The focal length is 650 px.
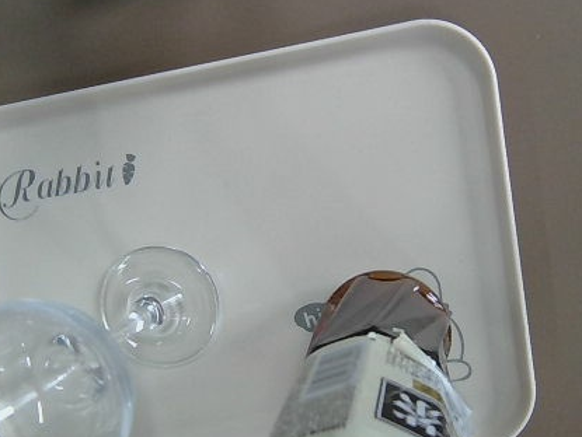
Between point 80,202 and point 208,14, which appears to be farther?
point 80,202

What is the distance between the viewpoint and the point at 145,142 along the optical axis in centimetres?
35.4

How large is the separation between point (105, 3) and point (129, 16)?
0.048 ft

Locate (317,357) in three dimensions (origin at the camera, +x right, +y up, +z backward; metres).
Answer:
(0.010, -0.050, -0.232)

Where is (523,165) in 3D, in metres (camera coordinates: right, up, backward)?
(0.116, 0.026, -0.326)

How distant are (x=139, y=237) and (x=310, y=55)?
0.446 feet

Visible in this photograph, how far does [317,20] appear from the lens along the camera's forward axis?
1.090ft

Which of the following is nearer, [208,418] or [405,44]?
[405,44]

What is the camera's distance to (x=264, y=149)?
1.129ft

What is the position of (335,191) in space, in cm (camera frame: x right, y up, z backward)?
(2.3, 1.4, -34.1)

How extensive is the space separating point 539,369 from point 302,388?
0.573ft

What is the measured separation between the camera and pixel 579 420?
1.105 ft

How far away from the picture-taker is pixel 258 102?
342 millimetres

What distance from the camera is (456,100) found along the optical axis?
0.33 metres

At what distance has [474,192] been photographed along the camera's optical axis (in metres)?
0.33

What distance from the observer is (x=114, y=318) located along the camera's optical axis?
369mm

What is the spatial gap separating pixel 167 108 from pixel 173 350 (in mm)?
136

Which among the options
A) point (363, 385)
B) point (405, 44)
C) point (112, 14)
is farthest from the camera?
point (112, 14)

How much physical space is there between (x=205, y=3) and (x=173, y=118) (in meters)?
0.06

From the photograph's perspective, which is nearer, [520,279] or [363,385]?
[363,385]

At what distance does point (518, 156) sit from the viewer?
326 millimetres

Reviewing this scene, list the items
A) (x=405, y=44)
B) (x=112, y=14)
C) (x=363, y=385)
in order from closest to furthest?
(x=363, y=385)
(x=405, y=44)
(x=112, y=14)

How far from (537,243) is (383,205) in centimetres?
7.9
